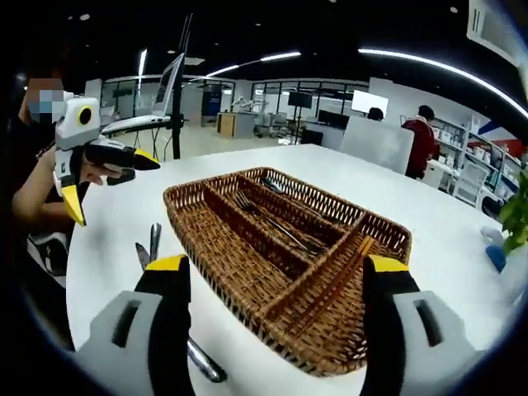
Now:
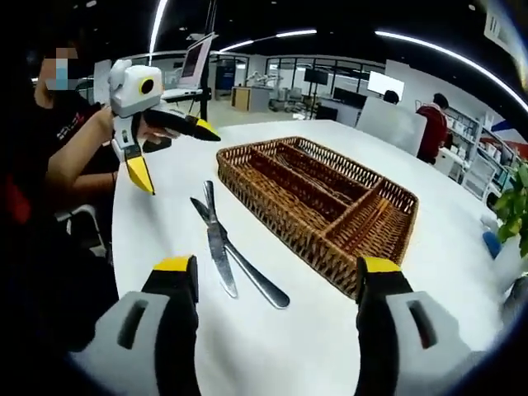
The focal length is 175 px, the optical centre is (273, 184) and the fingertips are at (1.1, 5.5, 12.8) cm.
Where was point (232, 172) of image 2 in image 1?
[173, 217]
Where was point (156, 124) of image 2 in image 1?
[95, 159]
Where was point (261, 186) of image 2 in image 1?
[211, 231]
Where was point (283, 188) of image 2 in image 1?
[237, 234]
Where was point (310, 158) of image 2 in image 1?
[273, 195]
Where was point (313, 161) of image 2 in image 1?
[276, 198]
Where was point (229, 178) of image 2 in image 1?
[174, 223]
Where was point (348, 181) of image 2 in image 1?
[318, 223]
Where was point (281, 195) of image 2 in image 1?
[233, 243]
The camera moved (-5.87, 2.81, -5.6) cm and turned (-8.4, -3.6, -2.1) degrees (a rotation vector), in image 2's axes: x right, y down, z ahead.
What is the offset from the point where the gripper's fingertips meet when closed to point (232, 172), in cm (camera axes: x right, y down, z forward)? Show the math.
Same point in image 1: (173, 217)
Lens distortion: too large to triangulate
Estimated depth ≈ 28.6 cm
Right of the camera = (x − centre x) × depth ÷ focal length = (232 − 273) × 28.6 ÷ 175 = -6.7 cm
Down from the camera = (y − centre y) × depth ÷ focal length = (172 − 184) × 28.6 ÷ 175 = -2.0 cm
From the fingertips = (right, down, depth) − fingertips = (-6.7, -2.0, 28.6) − (1.1, 5.5, 12.8) = (-7.8, -7.5, 15.8) cm
Between the fingers? no
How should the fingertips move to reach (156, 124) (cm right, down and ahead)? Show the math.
Same point in image 1: (95, 159)
Lens distortion: too large to triangulate
Estimated depth ≈ 21.9 cm
Right of the camera ≈ -18.4 cm
Down from the camera ≈ -9.5 cm
From the fingertips = (right, down, depth) − fingertips = (-18.4, -9.5, 21.9) − (1.1, 5.5, 12.8) = (-19.5, -15.0, 9.1) cm
Between the fingers? no
